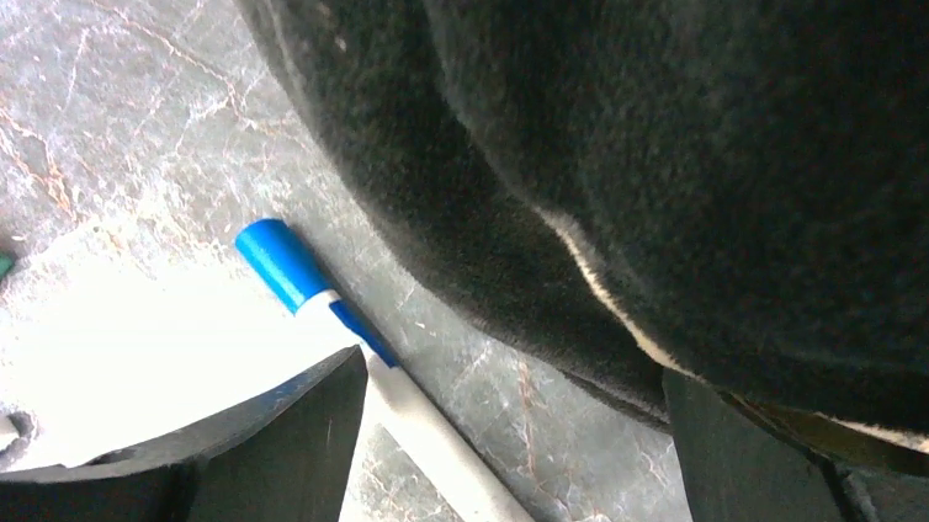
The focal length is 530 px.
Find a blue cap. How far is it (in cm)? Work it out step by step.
Location: (270, 246)
Opposite edges: (251, 224), (312, 296)
Apparent size = √((312 - 251)² + (296 - 224)²) = 94 px
Actual size ≈ 3.0 cm
Distance = focal length · actual size / apparent size = 530 · 3.0 / 94 = 16.9 cm
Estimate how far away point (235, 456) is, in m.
0.078
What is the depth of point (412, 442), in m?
0.162
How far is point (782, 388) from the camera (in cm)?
7.4
